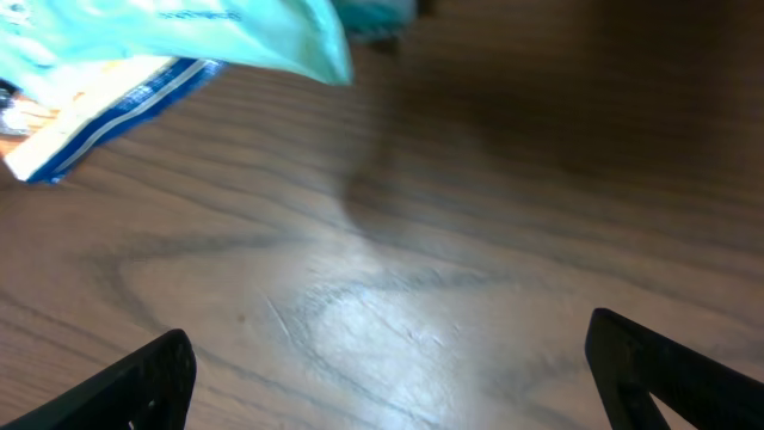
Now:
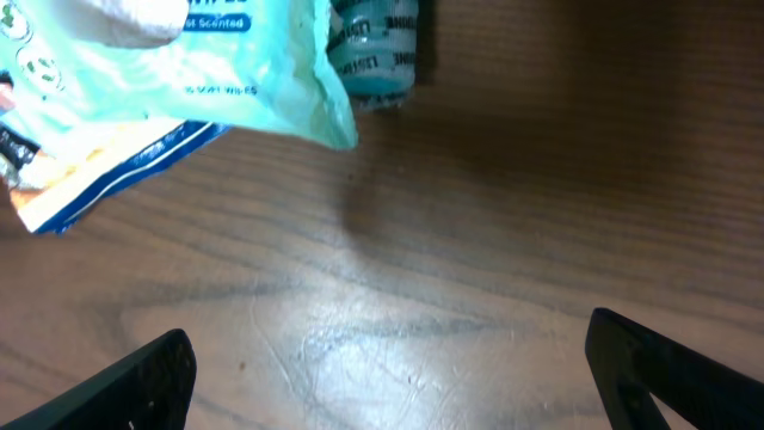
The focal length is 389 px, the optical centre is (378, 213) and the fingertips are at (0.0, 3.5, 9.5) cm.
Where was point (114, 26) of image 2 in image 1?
out of view
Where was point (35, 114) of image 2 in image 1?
[8, 51]
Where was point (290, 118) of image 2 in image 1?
[279, 50]
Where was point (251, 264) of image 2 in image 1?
[248, 216]
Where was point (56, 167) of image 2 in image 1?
[39, 112]
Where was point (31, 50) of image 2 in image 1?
out of view
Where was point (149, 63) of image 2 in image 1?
out of view
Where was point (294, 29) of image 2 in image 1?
out of view
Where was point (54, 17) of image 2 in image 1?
out of view
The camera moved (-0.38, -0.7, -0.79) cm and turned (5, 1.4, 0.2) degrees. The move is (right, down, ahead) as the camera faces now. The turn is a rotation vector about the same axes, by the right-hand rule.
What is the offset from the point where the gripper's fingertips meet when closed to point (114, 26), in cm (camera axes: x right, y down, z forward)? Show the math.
Match in image 1: out of view, so can't triangulate
Depth by eye ≈ 10.8 cm
Right of the camera ≈ -7.5 cm
Down from the camera ≈ -5.3 cm
From the fingertips = (right, down, depth) - fingertips = (-7.5, -5.3, 10.8) - (0.0, 3.5, 9.5) = (-7.5, -8.8, 1.3) cm
Between the fingers? no
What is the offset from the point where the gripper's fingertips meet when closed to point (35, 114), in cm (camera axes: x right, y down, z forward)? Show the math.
Match in image 1: (8, 51)
Lens distortion: small
Without the rotation = (8, 51) rotated by (-5, -1.4, -0.2) degrees = (1, 88)
Disparity in x = 1 - 35 = -34 px
Pixels from centre = 1 - 378 = -377 px
Depth = (focal length · move right - pixels from centre · move ahead) / disparity = (389 · (-0.38) - (-377) · (-0.79)) / (-34) = (-147.82 - 297.83) / (-34) = -445.65 / (-34) = 13.1 cm
Right of the camera ≈ -11.7 cm
Down from the camera ≈ -3.4 cm
From the fingertips = (right, down, depth) - fingertips = (-11.7, -3.4, 13.1) - (0.0, 3.5, 9.5) = (-11.7, -6.9, 3.6) cm
Between the fingers? no
